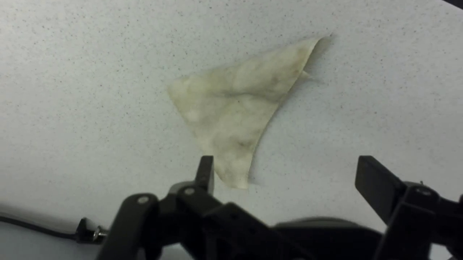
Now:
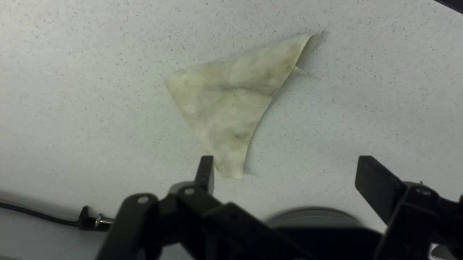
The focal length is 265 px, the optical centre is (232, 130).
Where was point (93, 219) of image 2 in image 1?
[91, 231]
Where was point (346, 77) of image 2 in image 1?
[355, 82]
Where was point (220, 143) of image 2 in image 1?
[223, 152]
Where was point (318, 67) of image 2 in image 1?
[326, 72]
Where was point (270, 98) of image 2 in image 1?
[277, 104]
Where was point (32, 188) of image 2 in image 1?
[28, 200]
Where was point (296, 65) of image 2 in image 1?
[304, 69]
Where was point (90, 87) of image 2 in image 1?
[89, 95]
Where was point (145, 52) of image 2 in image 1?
[147, 58]
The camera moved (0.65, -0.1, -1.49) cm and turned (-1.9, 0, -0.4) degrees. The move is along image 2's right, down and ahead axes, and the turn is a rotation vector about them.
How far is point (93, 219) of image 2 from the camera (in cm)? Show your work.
In image 1: (91, 231)
Lens distortion: small
Corrected for the turn = (91, 231) rotated by (1.9, 0, 0.4) degrees = (92, 220)
Disparity in x = 92 − 93 = -1 px, too small to triangulate
Depth by eye ≈ 57.5 cm
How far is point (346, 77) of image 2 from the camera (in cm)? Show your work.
In image 1: (355, 82)
Lens distortion: small
Corrected for the turn = (355, 82) rotated by (1.9, 0, 0.4) degrees = (356, 74)
Disparity in x = 356 − 346 = 10 px
Pixels from centre = 356 − 232 = 124 px
Depth = (focal length × move right − pixels from centre × move ahead) / disparity = (265 × 0.65 − 124 × (-1.49)) / 10 = (172.25 − (-184.76)) / 10 = 357.01 / 10 = 35.7 cm
